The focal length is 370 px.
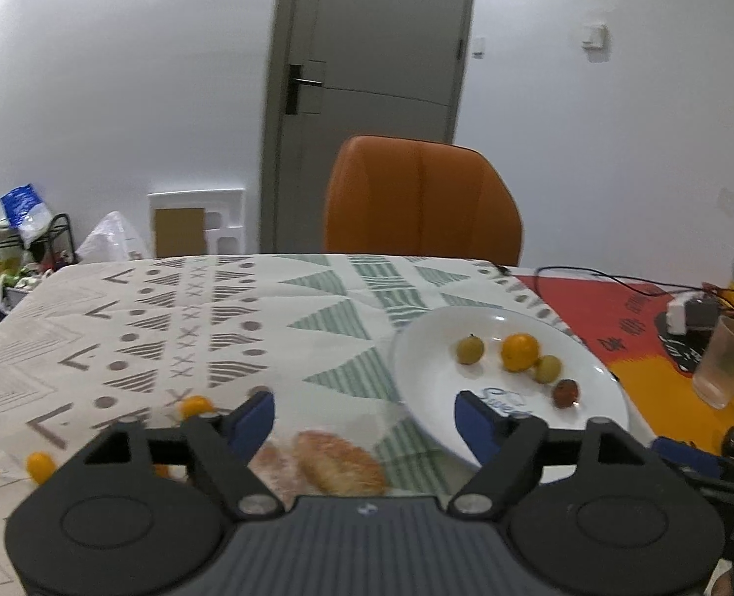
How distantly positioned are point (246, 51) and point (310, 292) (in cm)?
141.2

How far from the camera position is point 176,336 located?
1.028 feet

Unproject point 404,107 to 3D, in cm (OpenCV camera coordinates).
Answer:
(17.3, -88.2, 152.9)

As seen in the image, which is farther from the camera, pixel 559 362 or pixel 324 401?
pixel 559 362

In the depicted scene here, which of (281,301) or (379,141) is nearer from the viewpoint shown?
(281,301)

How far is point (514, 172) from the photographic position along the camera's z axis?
1254mm

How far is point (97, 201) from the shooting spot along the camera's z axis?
1350 millimetres

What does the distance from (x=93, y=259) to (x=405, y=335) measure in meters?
1.54

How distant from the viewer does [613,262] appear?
849 mm

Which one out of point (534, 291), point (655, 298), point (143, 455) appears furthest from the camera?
point (655, 298)

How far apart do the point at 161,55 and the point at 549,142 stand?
158.8 cm

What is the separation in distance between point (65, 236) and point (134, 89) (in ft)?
2.57

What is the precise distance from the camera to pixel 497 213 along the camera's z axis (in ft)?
2.62

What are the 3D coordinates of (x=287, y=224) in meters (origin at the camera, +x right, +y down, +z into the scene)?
(-0.371, -0.347, 1.668)

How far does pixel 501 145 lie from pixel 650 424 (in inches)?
50.89

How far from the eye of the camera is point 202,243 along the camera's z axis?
154.4 cm

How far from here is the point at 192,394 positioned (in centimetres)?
24.7

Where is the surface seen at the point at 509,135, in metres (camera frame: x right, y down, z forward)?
(0.551, -0.633, 1.249)

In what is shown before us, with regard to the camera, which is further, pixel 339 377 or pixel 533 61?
pixel 533 61

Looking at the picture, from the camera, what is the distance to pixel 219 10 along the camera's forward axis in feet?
3.63

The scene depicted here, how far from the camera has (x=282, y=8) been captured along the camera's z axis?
117.4 cm

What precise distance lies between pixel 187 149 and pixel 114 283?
50.49 inches

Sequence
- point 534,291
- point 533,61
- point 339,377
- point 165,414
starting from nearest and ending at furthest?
point 165,414 < point 339,377 < point 534,291 < point 533,61
